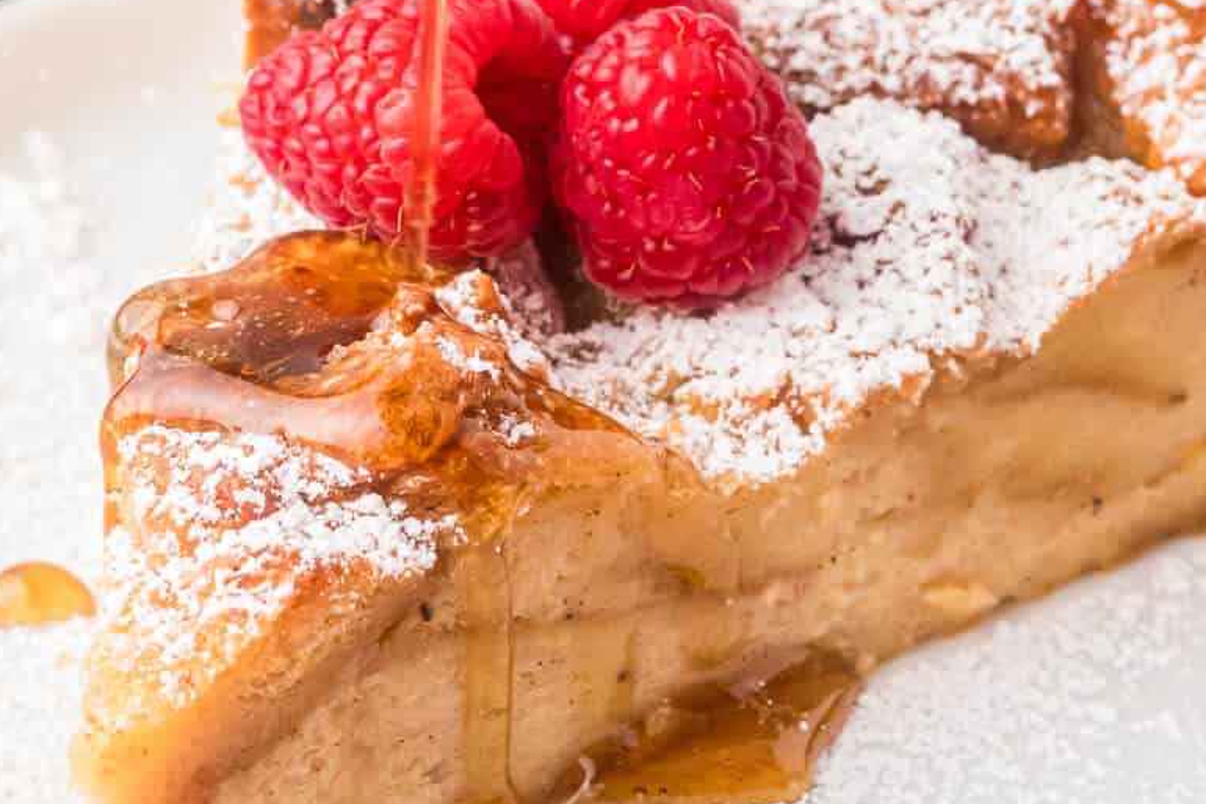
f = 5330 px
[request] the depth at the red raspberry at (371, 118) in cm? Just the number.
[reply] 39.8
